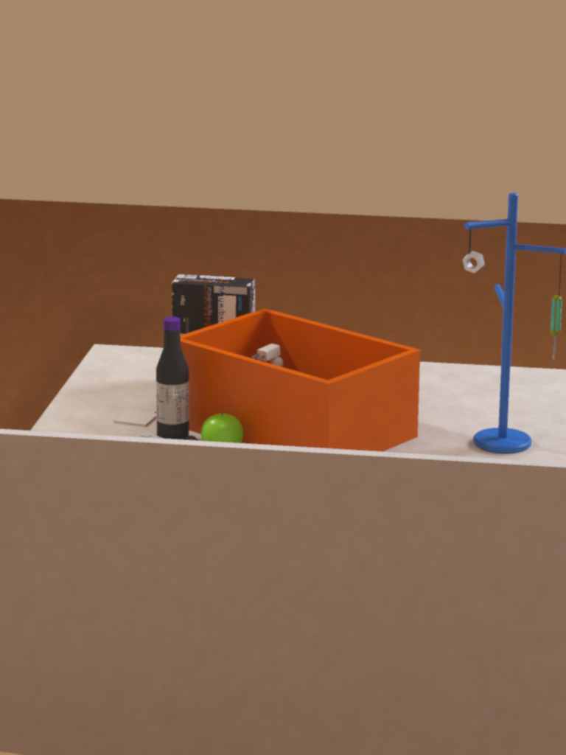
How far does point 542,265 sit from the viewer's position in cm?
788.7

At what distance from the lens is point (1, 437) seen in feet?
11.188

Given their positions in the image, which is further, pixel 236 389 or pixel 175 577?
pixel 236 389

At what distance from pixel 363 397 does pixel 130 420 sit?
0.482 metres

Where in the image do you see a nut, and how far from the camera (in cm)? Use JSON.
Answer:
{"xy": [478, 259], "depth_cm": 379.2}

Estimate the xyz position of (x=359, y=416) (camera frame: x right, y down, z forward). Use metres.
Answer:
(0.136, 0.070, 3.847)

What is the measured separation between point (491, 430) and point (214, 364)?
53.0cm

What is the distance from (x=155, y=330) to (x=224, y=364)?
10.487ft

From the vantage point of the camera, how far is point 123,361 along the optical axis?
4.401m

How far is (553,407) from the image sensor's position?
4.162 m

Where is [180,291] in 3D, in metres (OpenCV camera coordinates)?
(-0.199, -0.166, 4.176)

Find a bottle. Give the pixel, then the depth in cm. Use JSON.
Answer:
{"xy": [172, 385], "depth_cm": 391.2}

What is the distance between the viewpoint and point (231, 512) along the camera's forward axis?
339.4 centimetres

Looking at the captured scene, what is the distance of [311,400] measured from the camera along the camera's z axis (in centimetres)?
379.6

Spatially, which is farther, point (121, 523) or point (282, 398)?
point (282, 398)

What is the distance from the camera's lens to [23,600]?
3.497 metres

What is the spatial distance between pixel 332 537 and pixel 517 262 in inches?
183.26

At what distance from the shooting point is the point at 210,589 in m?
3.442

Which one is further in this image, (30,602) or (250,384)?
(250,384)
